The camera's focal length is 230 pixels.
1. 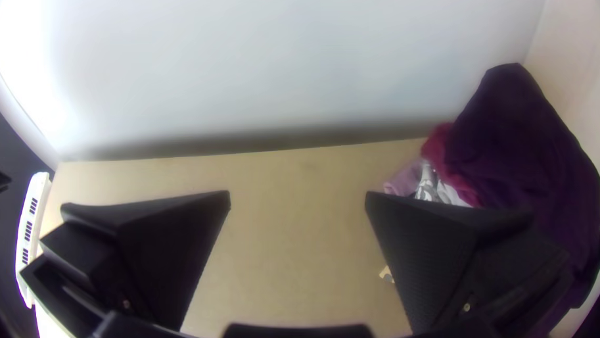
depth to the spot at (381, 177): 369 mm
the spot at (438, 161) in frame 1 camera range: 233 mm
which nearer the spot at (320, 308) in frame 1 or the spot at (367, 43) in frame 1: the spot at (320, 308) in frame 1
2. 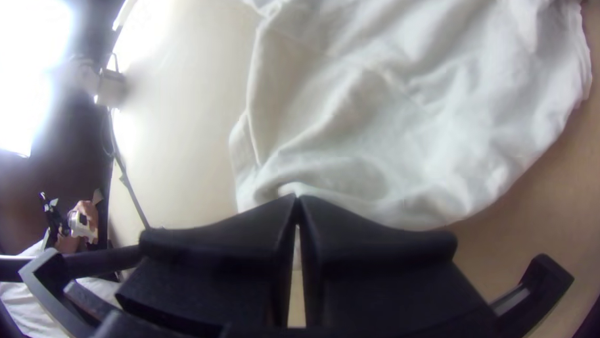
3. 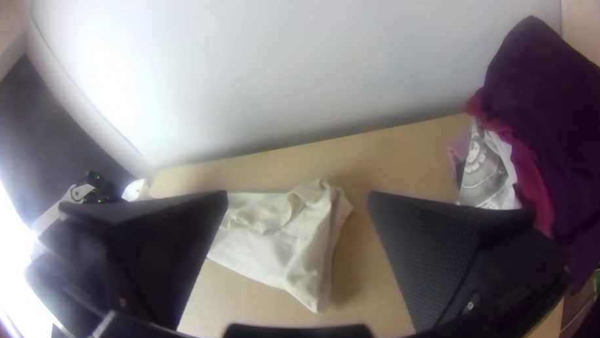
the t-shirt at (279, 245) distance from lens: 403 mm
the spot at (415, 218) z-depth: 69 mm
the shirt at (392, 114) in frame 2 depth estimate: 122 mm
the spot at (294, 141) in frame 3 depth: 707 mm
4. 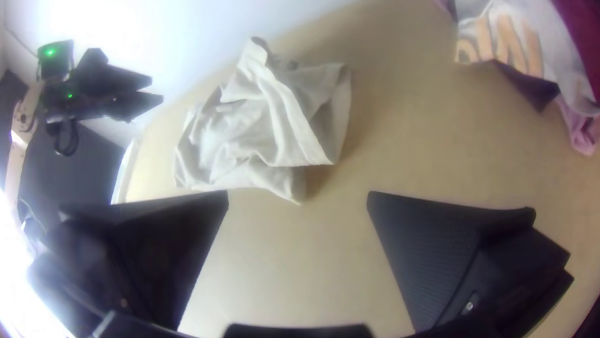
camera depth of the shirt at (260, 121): 279 mm
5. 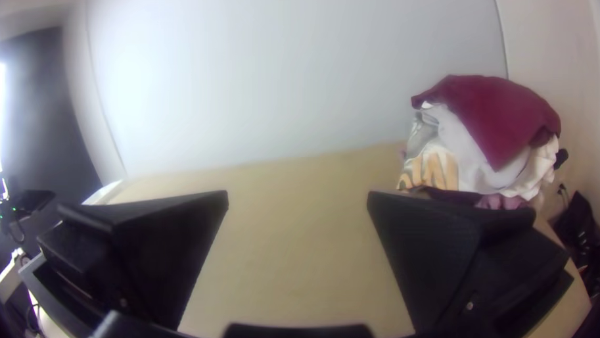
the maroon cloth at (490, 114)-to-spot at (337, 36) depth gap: 358 mm
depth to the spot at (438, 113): 303 mm
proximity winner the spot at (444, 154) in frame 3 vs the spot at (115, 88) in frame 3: the spot at (444, 154) in frame 3
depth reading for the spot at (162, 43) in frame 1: 309 mm
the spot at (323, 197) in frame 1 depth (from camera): 362 mm
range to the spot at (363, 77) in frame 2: 123 mm
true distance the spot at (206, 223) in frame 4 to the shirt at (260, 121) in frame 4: 207 mm
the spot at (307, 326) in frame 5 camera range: 202 mm
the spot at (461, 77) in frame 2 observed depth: 105 mm
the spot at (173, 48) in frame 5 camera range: 664 mm
